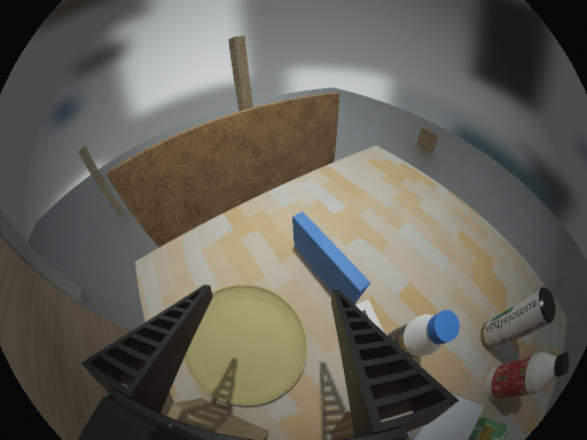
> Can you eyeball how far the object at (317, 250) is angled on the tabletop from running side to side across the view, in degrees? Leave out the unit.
57
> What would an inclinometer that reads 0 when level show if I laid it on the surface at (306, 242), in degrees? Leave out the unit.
89
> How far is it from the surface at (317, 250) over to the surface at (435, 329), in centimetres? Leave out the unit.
17
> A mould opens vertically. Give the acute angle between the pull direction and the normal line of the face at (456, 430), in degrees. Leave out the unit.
0
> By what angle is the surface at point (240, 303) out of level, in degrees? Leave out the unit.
2
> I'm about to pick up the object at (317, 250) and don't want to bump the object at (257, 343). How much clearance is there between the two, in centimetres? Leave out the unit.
6
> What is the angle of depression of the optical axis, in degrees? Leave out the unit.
48
